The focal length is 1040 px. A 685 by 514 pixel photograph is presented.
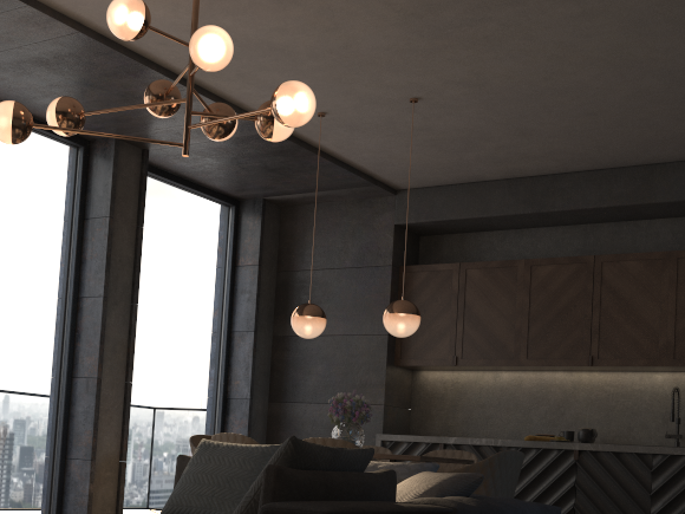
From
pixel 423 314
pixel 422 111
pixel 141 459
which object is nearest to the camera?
pixel 422 111

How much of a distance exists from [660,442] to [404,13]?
13.7ft

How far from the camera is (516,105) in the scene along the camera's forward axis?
22.8 feet

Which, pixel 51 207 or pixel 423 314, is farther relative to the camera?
pixel 423 314

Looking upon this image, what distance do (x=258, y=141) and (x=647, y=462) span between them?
3.66 meters

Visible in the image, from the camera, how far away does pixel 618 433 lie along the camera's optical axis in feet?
27.0

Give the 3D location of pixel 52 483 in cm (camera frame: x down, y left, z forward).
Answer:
(165, 213, 742)

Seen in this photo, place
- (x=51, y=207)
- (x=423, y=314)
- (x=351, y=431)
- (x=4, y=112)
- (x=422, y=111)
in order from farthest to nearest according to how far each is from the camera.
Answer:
(x=423, y=314) > (x=51, y=207) > (x=422, y=111) > (x=351, y=431) > (x=4, y=112)

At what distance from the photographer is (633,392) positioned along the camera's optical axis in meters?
8.23

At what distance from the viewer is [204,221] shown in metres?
9.17

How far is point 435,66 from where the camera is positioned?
636 cm

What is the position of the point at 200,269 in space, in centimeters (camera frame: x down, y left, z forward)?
(11, 124, 907)

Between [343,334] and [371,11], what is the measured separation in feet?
13.0

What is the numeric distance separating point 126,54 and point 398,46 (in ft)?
5.23

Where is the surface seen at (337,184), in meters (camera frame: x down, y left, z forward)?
(-0.59, 0.05, 8.88)

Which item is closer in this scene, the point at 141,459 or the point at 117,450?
the point at 117,450

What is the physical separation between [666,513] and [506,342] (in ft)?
6.12

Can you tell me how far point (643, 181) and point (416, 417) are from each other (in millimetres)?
2745

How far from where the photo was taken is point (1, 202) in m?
7.23

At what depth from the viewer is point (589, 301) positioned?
8.20 metres

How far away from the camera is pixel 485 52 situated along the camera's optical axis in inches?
241

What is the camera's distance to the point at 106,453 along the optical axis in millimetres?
7554

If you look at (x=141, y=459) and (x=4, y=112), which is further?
(x=141, y=459)
